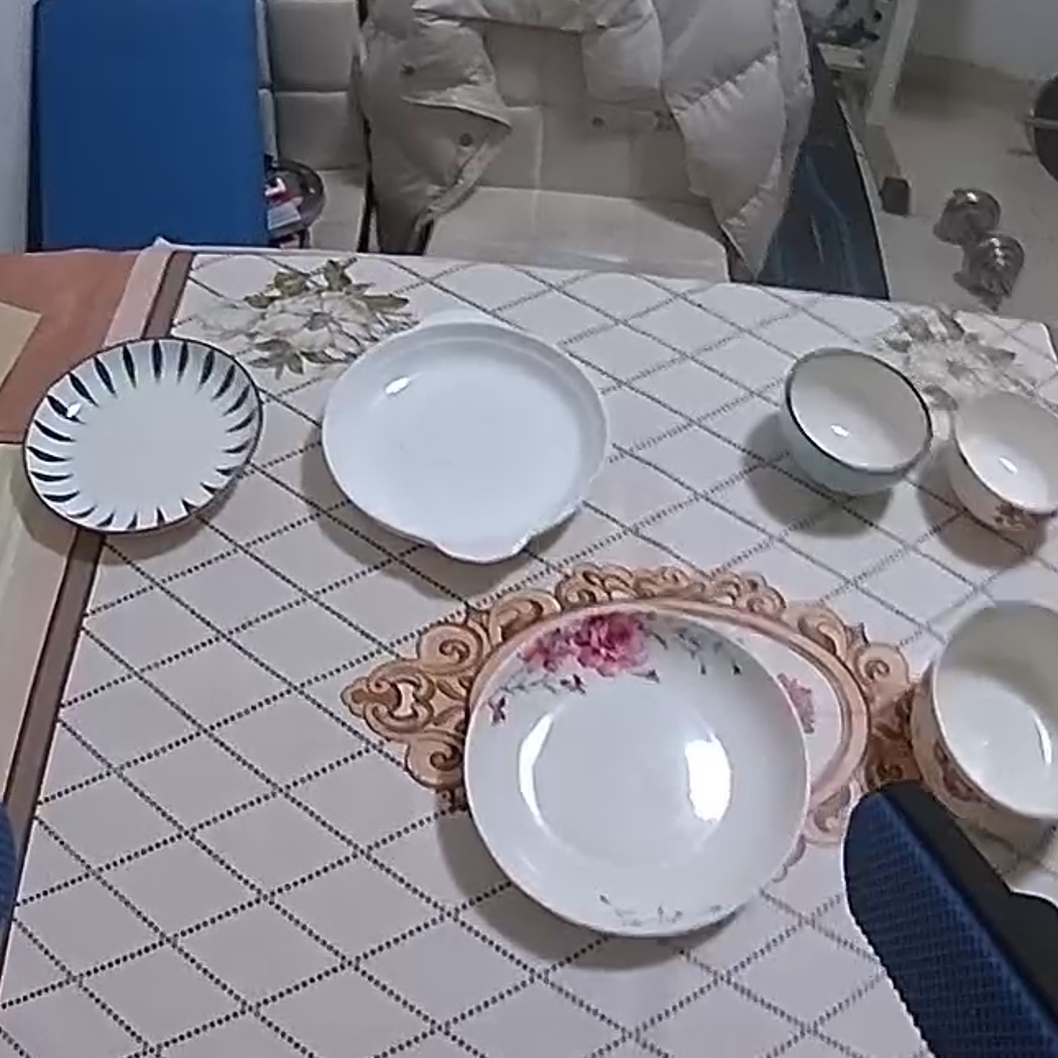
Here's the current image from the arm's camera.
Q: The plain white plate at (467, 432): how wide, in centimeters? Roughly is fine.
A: I'd say 20 centimeters.
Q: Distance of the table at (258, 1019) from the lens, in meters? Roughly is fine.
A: Estimated at 0.48 meters.
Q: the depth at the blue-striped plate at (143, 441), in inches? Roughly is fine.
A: Somewhere near 28 inches.
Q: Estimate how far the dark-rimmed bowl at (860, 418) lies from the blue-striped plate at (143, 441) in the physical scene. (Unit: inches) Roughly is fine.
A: Around 21 inches.
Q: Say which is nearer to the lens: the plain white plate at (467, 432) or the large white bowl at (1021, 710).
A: The large white bowl, I think.
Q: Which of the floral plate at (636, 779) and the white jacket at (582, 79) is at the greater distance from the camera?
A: the white jacket
